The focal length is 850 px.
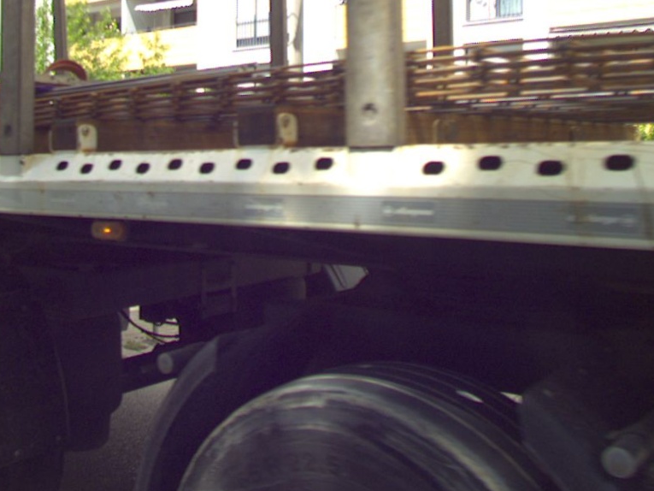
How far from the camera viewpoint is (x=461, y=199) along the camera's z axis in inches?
62.8

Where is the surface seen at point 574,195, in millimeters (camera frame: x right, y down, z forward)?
(352, -72, 1275)

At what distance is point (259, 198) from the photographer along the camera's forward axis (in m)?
2.13

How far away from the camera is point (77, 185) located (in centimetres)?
226

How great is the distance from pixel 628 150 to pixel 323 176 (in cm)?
63

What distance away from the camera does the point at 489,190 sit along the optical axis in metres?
1.55

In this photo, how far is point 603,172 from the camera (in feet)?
4.36

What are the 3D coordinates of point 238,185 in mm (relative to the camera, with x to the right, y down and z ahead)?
(-192, -127, 1833)

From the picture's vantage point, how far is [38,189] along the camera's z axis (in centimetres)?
230

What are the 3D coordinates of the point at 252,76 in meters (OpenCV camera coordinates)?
(-0.16, -0.34, 1.76)

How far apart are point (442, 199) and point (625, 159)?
1.42ft

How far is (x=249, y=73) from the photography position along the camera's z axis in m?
1.66

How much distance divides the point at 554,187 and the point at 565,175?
0.08ft

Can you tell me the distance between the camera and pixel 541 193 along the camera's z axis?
1330 millimetres

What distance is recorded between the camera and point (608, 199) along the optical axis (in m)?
1.31
